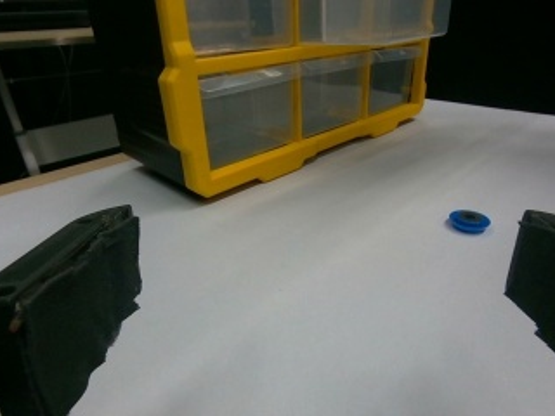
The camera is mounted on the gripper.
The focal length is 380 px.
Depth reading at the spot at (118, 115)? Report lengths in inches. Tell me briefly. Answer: Maybe 15.1 inches.
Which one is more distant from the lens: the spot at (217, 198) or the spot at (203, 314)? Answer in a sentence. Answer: The spot at (217, 198) is the more distant one.
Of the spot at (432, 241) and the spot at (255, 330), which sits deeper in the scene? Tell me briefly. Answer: The spot at (432, 241), I'd say.
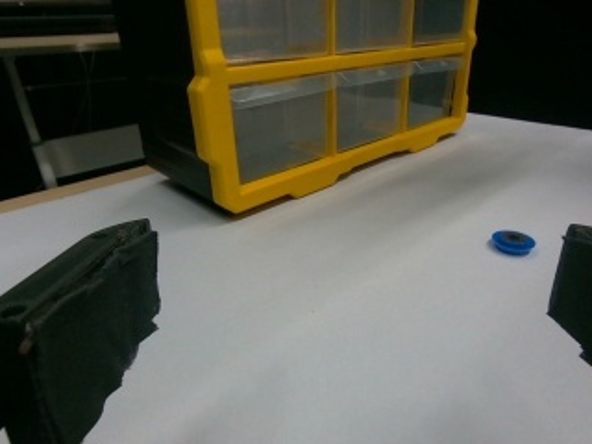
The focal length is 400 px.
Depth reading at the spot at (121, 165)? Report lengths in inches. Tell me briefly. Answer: Maybe 73.3 inches.
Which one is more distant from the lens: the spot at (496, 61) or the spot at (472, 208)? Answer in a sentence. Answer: The spot at (496, 61) is the more distant one.
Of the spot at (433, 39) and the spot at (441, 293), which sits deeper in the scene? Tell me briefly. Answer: The spot at (433, 39), I'd say.
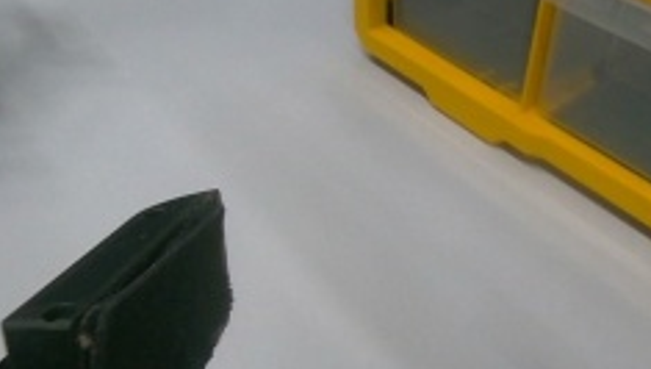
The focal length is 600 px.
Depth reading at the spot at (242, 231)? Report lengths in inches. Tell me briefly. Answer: Maybe 11.5 inches.
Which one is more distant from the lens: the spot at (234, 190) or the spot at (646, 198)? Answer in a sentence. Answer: The spot at (234, 190) is the more distant one.
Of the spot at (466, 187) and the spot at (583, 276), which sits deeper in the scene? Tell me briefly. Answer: The spot at (466, 187), I'd say.
